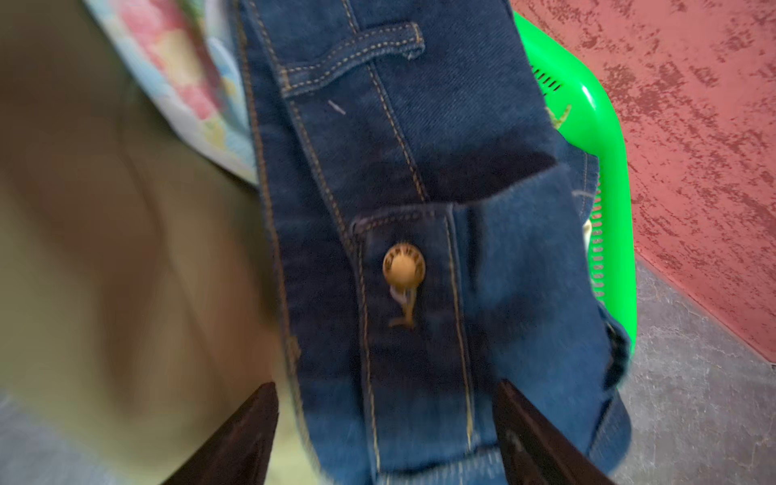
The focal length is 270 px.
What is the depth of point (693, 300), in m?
0.446
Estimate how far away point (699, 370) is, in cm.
42.0
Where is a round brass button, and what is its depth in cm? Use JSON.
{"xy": [402, 261], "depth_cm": 10.4}
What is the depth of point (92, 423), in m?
0.077
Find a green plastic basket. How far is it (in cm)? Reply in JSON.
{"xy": [570, 85], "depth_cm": 24.6}
